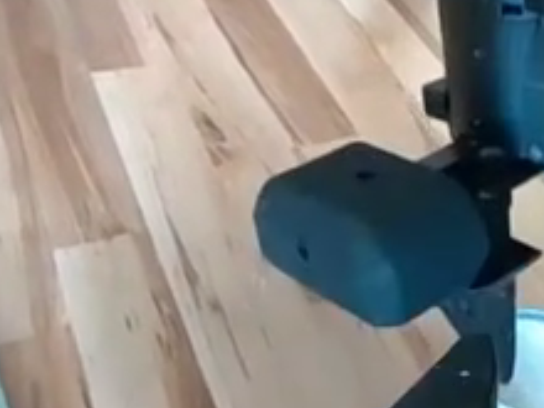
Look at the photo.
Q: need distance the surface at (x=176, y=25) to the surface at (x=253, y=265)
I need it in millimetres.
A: 233
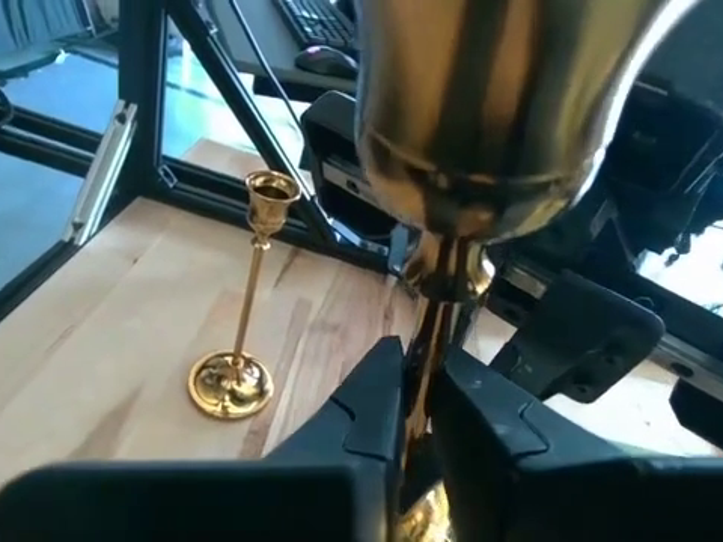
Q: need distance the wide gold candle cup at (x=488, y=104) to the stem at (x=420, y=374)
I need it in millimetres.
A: 51
